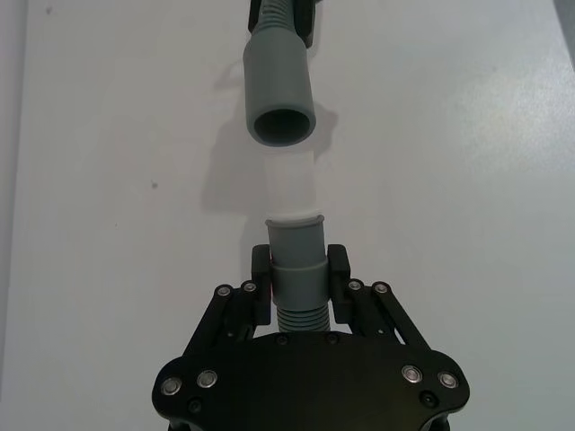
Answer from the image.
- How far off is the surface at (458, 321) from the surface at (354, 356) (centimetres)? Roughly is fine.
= 15
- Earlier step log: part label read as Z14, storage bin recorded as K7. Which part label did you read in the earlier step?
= The part label I read was Z14.
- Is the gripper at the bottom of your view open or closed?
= Closed around a grey part.
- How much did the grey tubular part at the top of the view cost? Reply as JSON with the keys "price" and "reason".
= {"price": null, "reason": "I can't tell what it cost from a photo."}
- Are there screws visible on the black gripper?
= Yes, several silver screws are visible on it.
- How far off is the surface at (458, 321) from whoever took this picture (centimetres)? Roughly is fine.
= 22
